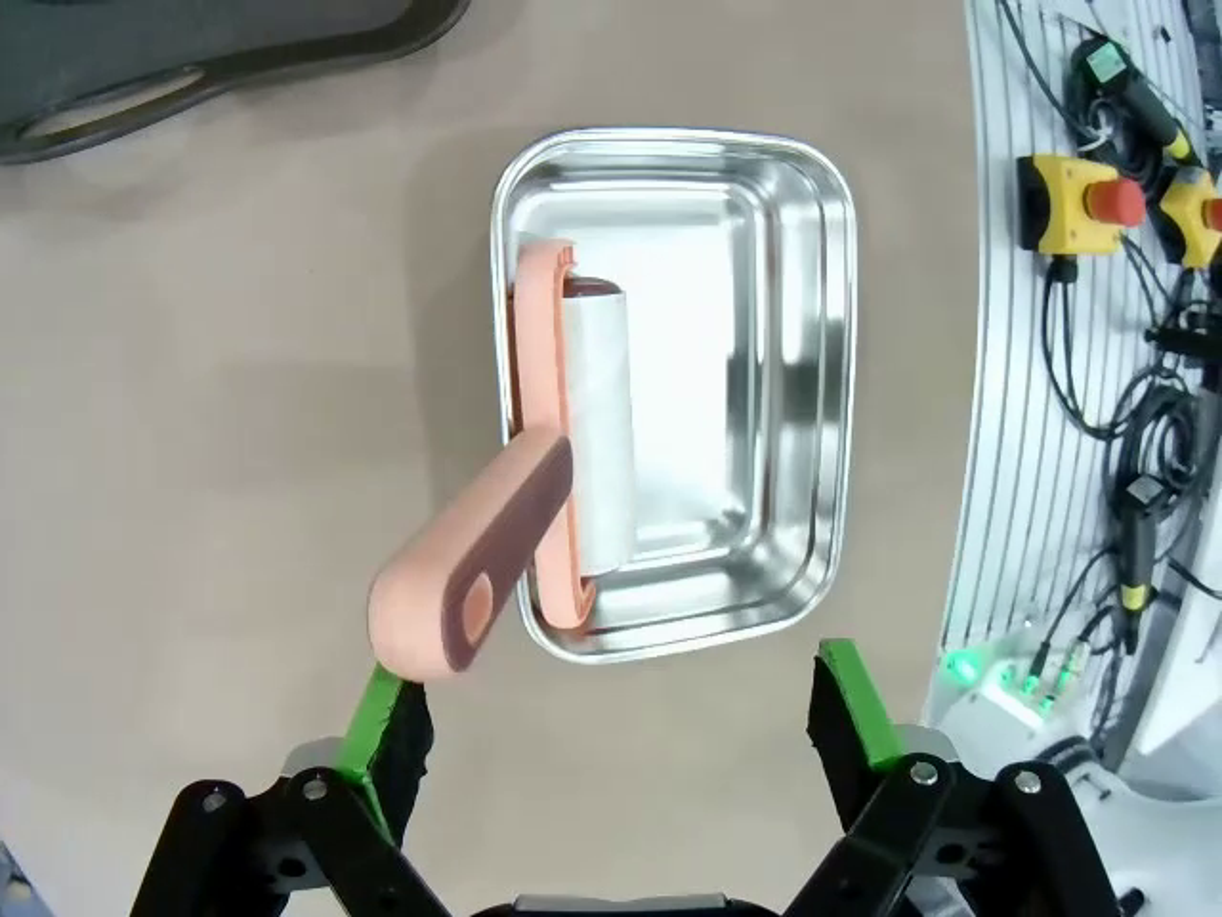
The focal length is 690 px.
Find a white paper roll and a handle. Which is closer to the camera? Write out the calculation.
White paper roll: pixel (596, 306), depth ≈ 22.1 cm
Handle: pixel (440, 597), depth ≈ 11.7 cm
Comparison: 11.7 < 22.1
Answer: handle
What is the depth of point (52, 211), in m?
0.199
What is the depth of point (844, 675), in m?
0.120
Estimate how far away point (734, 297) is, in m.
0.281
